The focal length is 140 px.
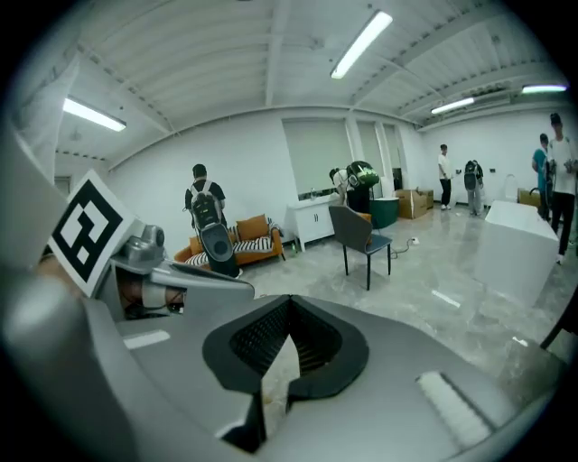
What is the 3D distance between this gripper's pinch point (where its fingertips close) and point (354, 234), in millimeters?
1050

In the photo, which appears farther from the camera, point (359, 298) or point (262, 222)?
point (262, 222)

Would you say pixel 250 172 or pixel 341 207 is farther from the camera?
pixel 250 172

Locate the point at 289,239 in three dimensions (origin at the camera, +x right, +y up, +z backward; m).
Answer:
(-0.039, -0.196, -2.697)

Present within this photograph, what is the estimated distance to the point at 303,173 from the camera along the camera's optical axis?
2.59 meters

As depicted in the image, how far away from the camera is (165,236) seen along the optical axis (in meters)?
2.13

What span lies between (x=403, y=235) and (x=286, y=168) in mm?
2374

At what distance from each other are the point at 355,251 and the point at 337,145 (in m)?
2.29

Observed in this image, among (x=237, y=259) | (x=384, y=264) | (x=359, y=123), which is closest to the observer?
(x=384, y=264)

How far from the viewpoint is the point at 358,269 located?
145.3cm

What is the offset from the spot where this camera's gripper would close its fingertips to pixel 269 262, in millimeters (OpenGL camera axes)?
(-345, -470, -2044)

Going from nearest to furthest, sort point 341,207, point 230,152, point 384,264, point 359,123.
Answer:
point 341,207 → point 384,264 → point 230,152 → point 359,123

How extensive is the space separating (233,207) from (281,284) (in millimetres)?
1631

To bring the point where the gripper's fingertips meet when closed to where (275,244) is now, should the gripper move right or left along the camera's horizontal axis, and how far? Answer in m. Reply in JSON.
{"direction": "left", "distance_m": 0.217}

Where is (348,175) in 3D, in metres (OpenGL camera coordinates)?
(0.708, 0.679, -1.571)

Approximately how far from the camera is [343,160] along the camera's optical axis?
8.977ft

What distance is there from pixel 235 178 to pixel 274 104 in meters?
1.53

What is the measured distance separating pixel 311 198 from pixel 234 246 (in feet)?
5.34

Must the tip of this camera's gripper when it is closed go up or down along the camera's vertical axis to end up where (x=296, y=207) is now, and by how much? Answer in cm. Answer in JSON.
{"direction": "up", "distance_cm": 39.1}

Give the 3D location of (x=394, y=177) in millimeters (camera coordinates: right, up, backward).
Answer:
(2830, 1447, -3109)

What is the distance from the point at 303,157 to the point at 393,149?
8.911ft

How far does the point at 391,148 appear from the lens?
291.4 centimetres

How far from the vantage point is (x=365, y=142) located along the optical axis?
273.9cm

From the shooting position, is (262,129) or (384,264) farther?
(262,129)

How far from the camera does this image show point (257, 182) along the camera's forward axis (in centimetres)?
235.7

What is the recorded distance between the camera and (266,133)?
2.19 metres

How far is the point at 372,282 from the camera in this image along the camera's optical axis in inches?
46.61
